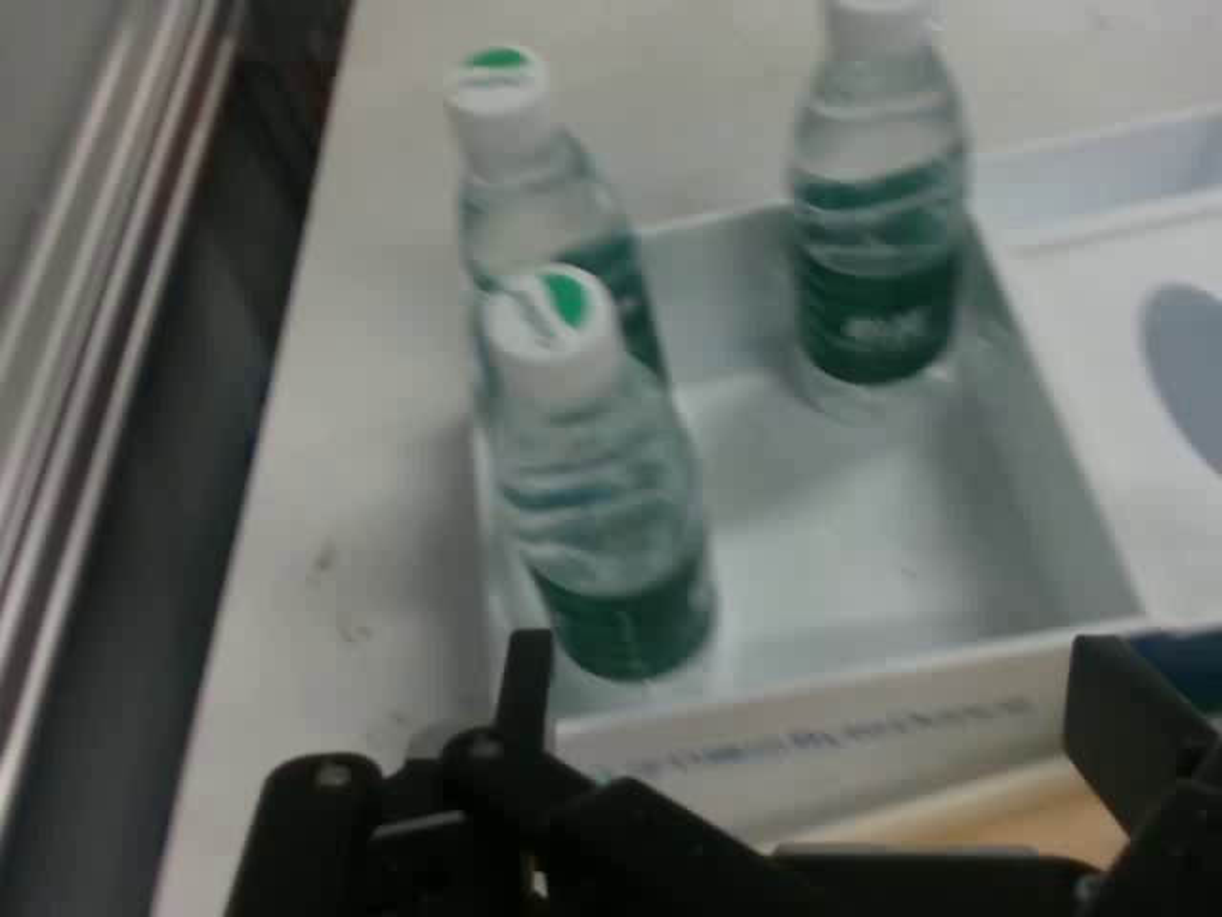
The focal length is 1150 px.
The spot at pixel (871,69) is 16.8 cm above the table.
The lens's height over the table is 40.0 cm.
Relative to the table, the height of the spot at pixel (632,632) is 7.1 cm.
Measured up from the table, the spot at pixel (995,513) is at 0.0 cm.
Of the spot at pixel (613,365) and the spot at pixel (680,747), the spot at pixel (680,747) is lower.
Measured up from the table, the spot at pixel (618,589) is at 9.9 cm.
